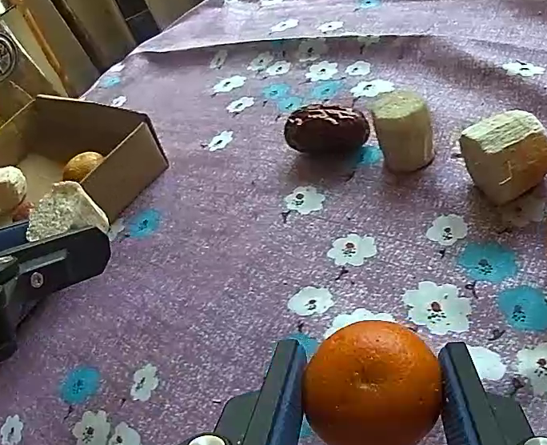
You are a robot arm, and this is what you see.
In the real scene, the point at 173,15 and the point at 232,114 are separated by 71 inches, point to point.
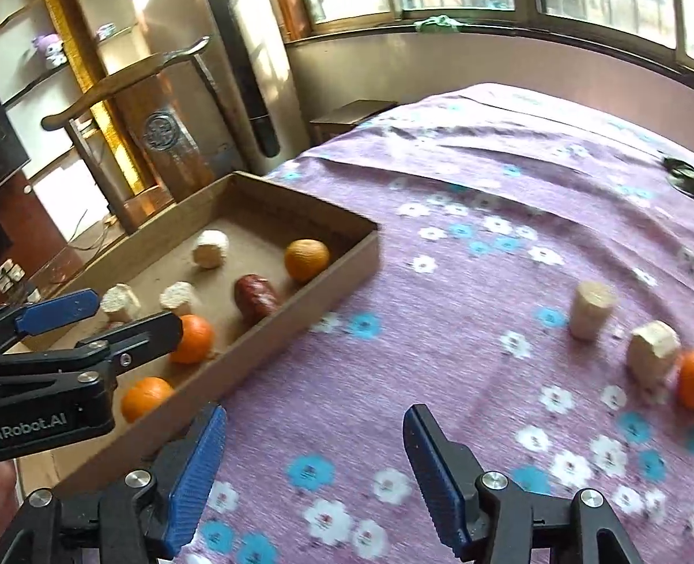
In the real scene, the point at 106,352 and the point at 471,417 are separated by 7 inches, point to point.
